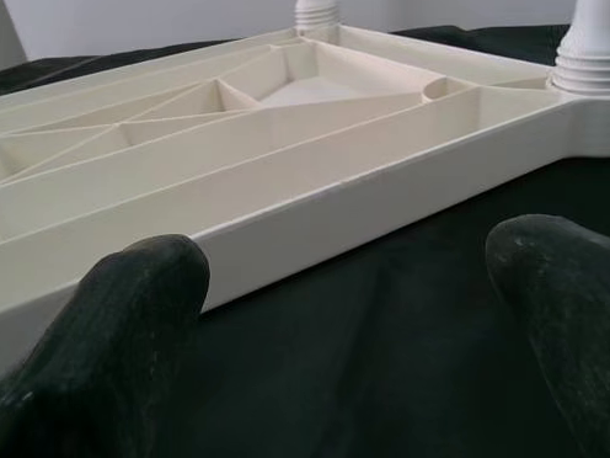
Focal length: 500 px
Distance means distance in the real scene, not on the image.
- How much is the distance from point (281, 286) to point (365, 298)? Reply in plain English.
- Just about 0.036 metres.
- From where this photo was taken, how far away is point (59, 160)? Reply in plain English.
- Around 0.259 metres.
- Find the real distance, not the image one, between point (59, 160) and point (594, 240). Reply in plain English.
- roughly 0.252 metres
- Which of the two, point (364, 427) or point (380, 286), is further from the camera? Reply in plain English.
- Point (380, 286) is the farther one.
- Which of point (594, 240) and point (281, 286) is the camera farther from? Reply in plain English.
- Looks like point (281, 286).
